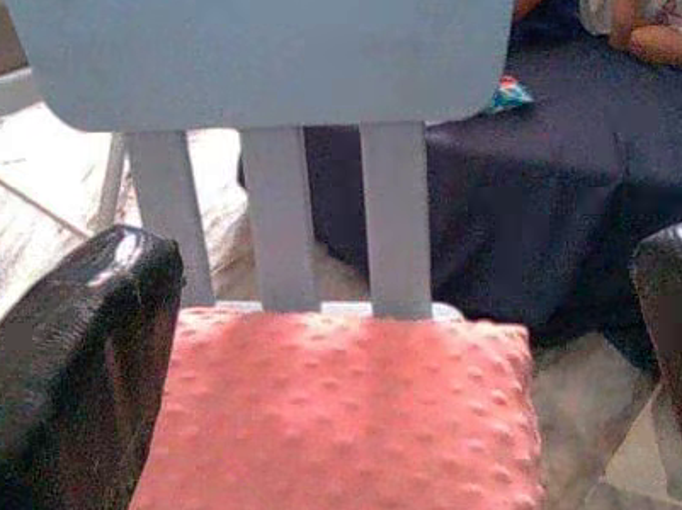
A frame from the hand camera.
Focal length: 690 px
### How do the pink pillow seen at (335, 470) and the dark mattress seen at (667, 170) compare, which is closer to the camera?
That would be the pink pillow.

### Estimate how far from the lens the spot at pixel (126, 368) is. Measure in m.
Roughly 0.08 m from the viewpoint.

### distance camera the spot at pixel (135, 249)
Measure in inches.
It's roughly 4 in from the lens.

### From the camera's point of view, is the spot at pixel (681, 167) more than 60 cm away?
Yep.

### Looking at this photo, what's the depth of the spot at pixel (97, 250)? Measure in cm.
That's 9 cm.

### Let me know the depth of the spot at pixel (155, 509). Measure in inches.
The camera is 14 in from the spot at pixel (155, 509).

